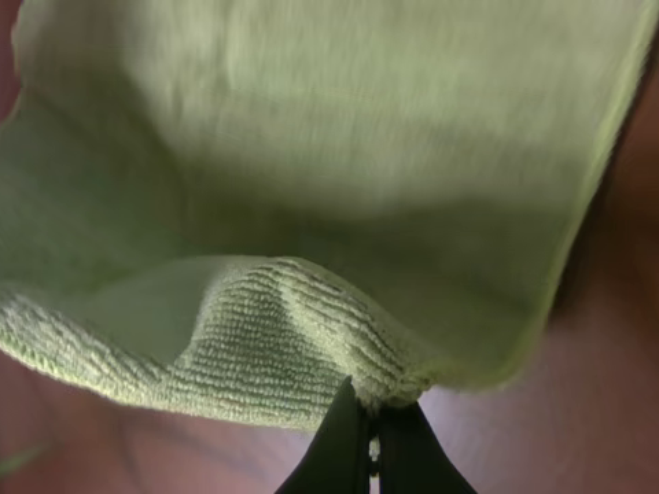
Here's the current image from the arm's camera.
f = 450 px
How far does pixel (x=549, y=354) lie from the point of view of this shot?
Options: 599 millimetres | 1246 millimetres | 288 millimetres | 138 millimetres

138 millimetres

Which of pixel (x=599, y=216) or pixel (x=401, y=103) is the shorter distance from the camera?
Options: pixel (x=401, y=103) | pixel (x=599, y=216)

pixel (x=599, y=216)

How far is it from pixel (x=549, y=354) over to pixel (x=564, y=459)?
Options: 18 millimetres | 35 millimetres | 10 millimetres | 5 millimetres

35 millimetres

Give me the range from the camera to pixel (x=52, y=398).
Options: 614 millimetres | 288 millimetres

288 millimetres

